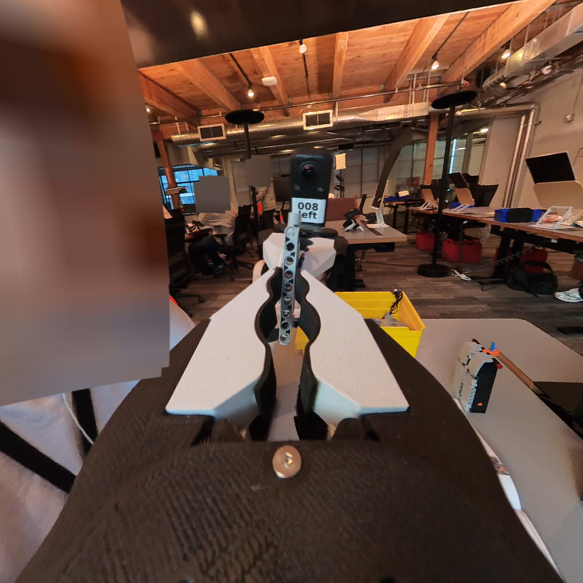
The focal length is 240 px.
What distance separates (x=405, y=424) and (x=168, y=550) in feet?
0.175

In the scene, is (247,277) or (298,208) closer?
(298,208)

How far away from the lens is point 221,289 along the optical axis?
3.282m

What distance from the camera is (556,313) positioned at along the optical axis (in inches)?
82.56

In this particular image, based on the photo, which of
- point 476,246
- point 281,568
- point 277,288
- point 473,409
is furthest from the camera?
point 476,246

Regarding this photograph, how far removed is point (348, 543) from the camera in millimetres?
40

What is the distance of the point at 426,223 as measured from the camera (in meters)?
4.421

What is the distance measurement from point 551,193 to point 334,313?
2.781 meters

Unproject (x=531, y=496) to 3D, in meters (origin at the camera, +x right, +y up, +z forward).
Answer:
(0.313, -0.267, 0.319)

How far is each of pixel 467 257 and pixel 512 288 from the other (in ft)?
3.368

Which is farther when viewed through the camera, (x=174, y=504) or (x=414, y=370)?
(x=414, y=370)

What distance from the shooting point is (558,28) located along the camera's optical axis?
3.072m

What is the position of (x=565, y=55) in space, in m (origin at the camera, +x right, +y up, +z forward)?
(4.500, 3.878, 4.012)

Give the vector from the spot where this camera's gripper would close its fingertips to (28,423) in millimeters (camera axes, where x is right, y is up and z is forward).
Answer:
(-269, -149, 98)

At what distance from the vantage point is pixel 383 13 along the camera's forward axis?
2014 mm

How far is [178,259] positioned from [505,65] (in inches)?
237.05

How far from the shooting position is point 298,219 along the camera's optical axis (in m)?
0.142

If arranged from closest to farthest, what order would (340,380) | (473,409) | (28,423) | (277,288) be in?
1. (340,380)
2. (277,288)
3. (28,423)
4. (473,409)

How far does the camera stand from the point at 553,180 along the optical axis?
1.821m

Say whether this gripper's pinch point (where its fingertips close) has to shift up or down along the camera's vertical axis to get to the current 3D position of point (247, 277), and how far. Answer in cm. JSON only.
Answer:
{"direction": "up", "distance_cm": 20.5}

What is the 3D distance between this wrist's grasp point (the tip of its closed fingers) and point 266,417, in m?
0.386

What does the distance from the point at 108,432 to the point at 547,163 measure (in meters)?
2.732

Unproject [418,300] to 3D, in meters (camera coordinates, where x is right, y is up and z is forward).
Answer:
(1.322, -0.090, 2.538)

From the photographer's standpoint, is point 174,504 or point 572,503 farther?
point 572,503

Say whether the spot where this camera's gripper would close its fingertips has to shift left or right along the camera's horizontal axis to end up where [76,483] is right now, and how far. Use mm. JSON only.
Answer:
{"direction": "left", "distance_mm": 43}

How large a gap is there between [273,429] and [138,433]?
0.440m

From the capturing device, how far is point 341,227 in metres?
2.307
